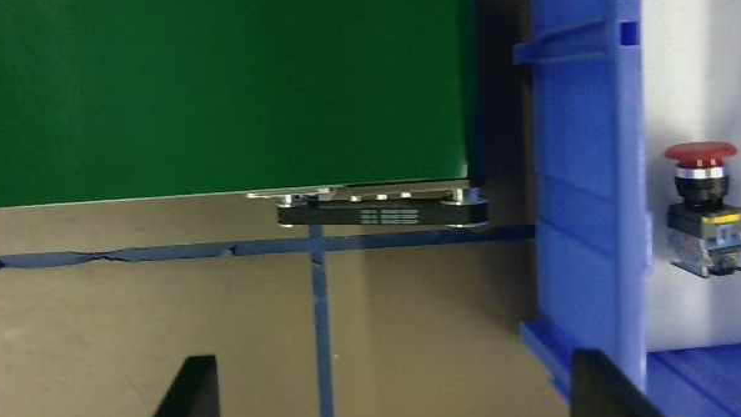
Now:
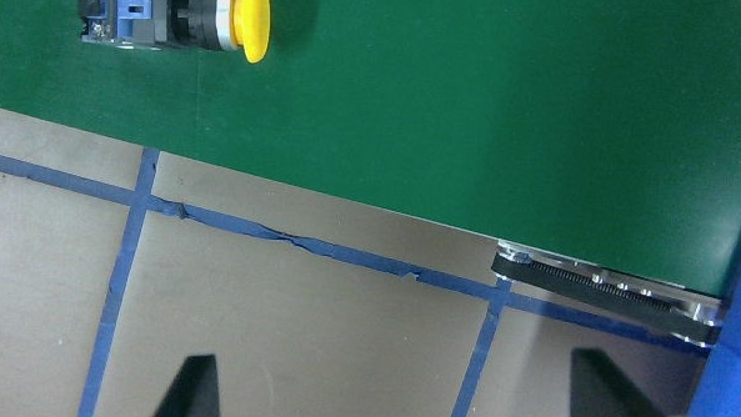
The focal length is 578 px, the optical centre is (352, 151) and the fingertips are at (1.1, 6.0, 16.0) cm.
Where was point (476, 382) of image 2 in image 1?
[328, 330]
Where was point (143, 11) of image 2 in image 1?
out of view
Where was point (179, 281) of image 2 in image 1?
[20, 327]
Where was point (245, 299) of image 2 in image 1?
[86, 323]
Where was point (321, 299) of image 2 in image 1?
[155, 301]
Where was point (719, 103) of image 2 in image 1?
[387, 5]
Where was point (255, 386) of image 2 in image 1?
[127, 399]
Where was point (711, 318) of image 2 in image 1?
[474, 198]
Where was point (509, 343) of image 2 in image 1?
[344, 285]
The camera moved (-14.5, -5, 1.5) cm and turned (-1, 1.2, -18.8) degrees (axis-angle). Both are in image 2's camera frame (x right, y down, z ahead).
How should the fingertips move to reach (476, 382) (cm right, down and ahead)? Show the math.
In image 1: (328, 330)
Lens distortion: small
With the camera's turn undone = (328, 330) rotated by (1, -1.2, 18.8) degrees = (262, 300)
Disparity in x = 262 - 476 = -214 px
Pixels from centre = 262 - 352 = -90 px
Depth = (focal length * move right - pixels from centre * move ahead) / disparity = (578 * (-14.5) - (-90) * 1.5) / (-214) = (-8381 - (-135)) / (-214) = -8246 / (-214) = 38.5 cm
Right of the camera = (x - centre x) * depth / focal length = (476 - 352) * 38.5 / 578 = 8.3 cm
Down from the camera = (y - centre y) * depth / focal length = (382 - 151) * 38.5 / 578 = 15.4 cm
From the fingertips = (right, down, depth) - fingertips = (8.3, 15.4, 38.5) - (1.1, 6.0, 16.0) = (7.2, 9.4, 22.5) cm
Between the fingers? no
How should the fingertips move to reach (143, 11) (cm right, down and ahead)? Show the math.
In image 1: out of view, so can't triangulate
Depth ~ 25.3 cm
Right of the camera = (x - centre x) * depth / focal length = (143 - 352) * 25.3 / 578 = -9.1 cm
Down from the camera = (y - centre y) * depth / focal length = (11 - 151) * 25.3 / 578 = -6.1 cm
From the fingertips = (right, down, depth) - fingertips = (-9.1, -6.1, 25.3) - (1.1, 6.0, 16.0) = (-10.2, -12.1, 9.3) cm
Between the fingers? no
